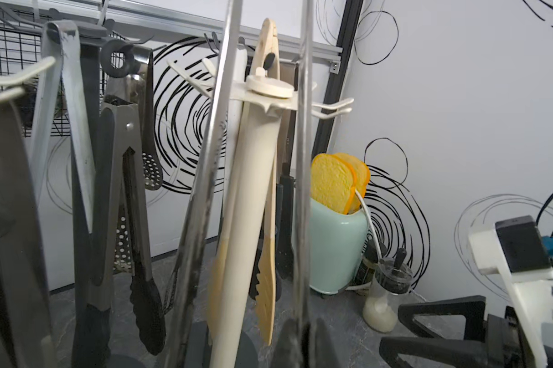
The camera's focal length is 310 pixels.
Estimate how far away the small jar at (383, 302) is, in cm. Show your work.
Physical size ≈ 12.1 cm
Opposite edges: (374, 329), (397, 267)
Size in the image = √((397 - 374)² + (329 - 267)²) = 66 px
Depth = focal length · physical size / size in the image = 310 · 12.1 / 66 = 56.8 cm
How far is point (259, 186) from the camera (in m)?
0.18
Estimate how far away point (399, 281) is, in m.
0.52
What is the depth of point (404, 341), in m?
0.24
